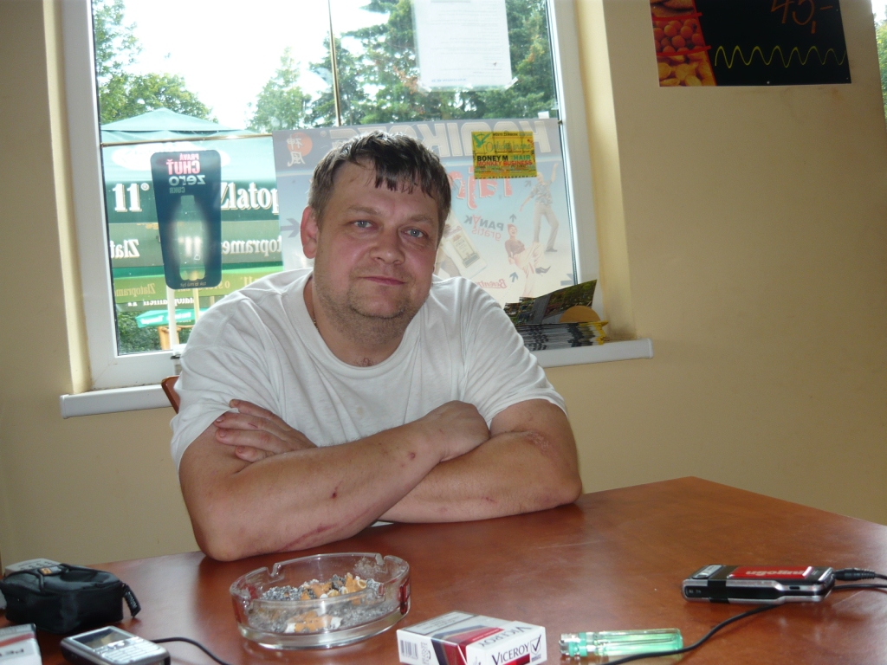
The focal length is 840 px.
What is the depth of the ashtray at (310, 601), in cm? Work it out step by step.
Edges: (233, 609), (410, 588)
True size across the line of sight ≈ 15.0 cm
Size in pixels = √((410 − 233)² + (609 − 588)²) = 178 px
Distance from the camera = focal length × true size ÷ size in pixels = 840 × 15.0 ÷ 178 = 70.8 cm
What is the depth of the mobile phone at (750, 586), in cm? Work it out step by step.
Edges: (682, 581), (835, 584)
True size across the line of sight ≈ 12.5 cm
Size in pixels = √((835 − 682)² + (584 − 581)²) = 153 px
Distance from the camera = focal length × true size ÷ size in pixels = 840 × 12.5 ÷ 153 = 68.6 cm
